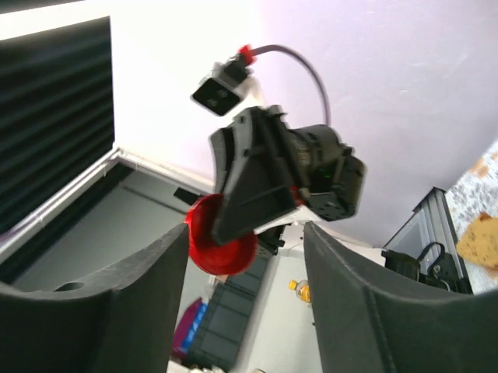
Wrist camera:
> How far do I need to slide sideways to line up with the red screw lid seen at (232,258)? Reply in plain English.
Should be 1.2 centimeters to the left.
> Approach-axis distance from fingertips to the red screw lid seen at (232,258), please. Reply in plain English.
Estimated 3.1 centimeters.
